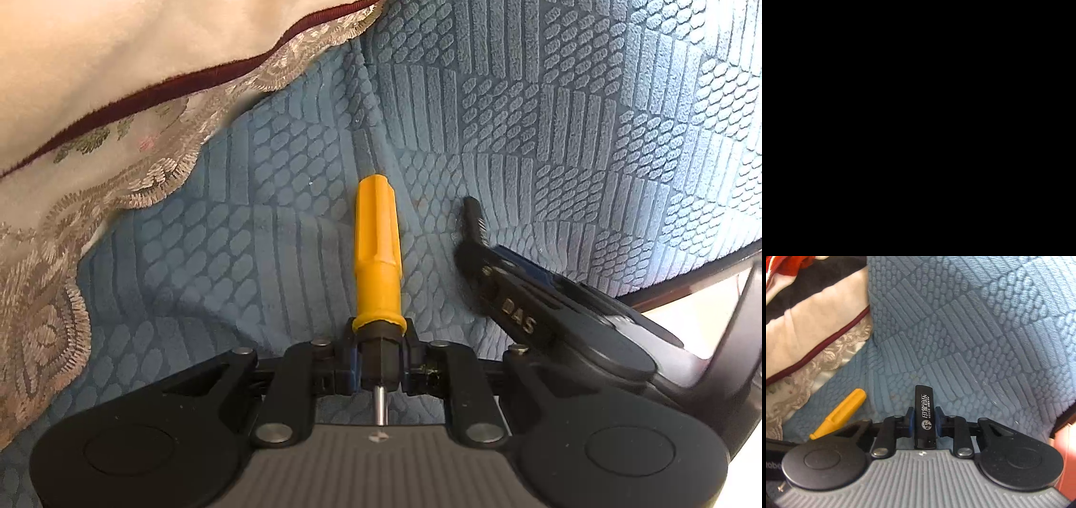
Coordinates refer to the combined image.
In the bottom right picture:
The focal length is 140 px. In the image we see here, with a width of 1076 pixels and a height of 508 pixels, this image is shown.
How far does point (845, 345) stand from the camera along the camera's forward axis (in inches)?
7.97

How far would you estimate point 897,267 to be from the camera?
0.145m

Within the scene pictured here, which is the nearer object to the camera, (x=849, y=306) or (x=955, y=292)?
(x=955, y=292)

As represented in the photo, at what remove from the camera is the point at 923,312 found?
0.174m

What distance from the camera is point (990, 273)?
0.103 meters

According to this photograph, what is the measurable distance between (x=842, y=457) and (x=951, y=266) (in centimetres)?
18.0

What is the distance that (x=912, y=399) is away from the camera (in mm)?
182

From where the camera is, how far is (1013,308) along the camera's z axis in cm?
11.4

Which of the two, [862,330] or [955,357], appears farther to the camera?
[862,330]

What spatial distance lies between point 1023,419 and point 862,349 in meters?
0.275

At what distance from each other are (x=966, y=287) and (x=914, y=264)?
0.070 m

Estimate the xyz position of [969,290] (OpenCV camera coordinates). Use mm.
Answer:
(49, -92, 129)

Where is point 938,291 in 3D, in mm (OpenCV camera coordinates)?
(17, -100, 147)

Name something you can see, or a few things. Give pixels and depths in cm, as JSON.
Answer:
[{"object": "yellow handle", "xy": [841, 413], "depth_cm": 13.3}, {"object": "black lighter", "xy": [923, 403], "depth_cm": 13.9}]

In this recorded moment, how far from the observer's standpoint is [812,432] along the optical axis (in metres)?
0.140

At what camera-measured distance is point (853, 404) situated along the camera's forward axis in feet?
0.485

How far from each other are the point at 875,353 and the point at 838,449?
191mm

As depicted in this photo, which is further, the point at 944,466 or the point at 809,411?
the point at 809,411
